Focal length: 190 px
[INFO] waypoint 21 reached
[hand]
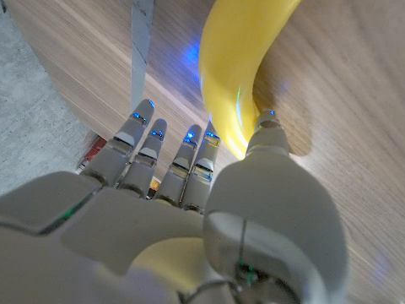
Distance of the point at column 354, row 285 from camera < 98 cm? yes
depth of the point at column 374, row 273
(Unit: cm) 29.8
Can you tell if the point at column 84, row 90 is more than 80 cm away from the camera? no
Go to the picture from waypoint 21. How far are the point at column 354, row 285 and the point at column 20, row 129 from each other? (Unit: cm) 83.2
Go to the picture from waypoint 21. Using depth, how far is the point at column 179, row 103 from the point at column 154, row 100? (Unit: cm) 4.6
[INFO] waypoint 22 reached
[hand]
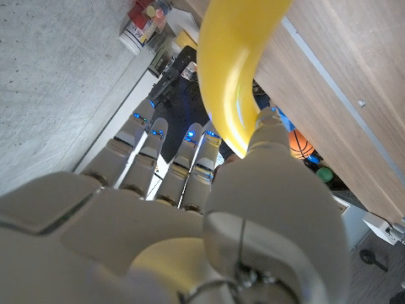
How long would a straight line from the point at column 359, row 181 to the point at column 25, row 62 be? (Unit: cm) 112.1
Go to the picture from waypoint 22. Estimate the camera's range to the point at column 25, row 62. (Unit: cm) 49.9
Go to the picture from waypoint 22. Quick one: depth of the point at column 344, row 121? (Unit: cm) 48.5
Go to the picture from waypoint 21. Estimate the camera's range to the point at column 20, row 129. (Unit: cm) 44.7
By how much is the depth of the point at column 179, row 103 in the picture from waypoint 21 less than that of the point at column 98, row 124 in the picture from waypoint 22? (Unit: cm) 155.2
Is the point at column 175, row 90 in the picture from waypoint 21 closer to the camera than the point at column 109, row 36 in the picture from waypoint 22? yes
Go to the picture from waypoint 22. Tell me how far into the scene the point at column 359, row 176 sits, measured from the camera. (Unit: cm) 67.5
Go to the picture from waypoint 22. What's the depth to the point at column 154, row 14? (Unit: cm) 73.2
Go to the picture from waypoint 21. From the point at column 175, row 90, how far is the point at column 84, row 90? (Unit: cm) 26.4
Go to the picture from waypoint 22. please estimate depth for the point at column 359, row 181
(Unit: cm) 69.9
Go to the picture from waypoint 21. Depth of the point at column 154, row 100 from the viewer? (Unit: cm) 24.6
